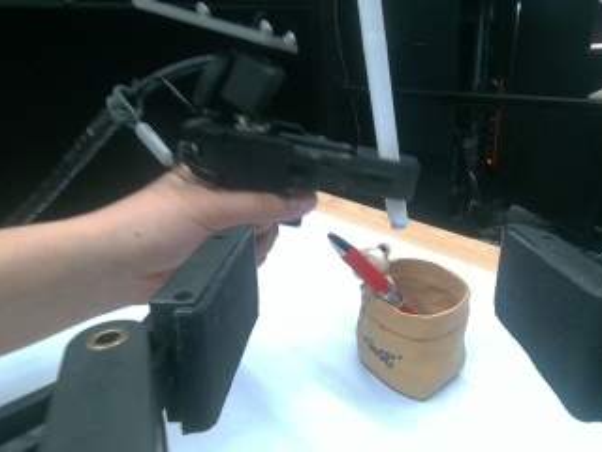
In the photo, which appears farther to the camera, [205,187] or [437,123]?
[437,123]

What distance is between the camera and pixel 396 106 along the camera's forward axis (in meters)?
1.46

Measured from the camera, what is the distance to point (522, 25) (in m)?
1.73

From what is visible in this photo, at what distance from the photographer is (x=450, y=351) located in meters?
0.28

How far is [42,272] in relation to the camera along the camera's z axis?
8.57 inches

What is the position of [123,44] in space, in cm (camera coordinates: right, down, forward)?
(-46.6, -47.9, 111.4)

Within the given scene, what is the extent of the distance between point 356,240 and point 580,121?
1454mm

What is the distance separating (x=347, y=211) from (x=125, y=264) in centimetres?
47.7

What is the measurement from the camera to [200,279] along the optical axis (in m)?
0.08

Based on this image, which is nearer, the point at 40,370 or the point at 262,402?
the point at 262,402

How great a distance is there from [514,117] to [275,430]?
1.98 metres

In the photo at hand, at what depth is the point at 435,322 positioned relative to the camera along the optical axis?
0.846 feet

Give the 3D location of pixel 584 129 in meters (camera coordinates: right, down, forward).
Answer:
(1.097, -0.377, 1.487)

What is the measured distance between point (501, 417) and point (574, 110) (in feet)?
3.15

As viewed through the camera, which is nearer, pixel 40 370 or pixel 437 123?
pixel 40 370

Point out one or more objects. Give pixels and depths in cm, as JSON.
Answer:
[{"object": "pouch", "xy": [411, 343], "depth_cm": 26.9}, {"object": "red pen", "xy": [358, 262], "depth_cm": 26.3}, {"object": "white marker", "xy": [380, 93], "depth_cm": 23.0}]

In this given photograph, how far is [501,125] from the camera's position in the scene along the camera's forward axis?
1.93 m

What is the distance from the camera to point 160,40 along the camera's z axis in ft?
3.85
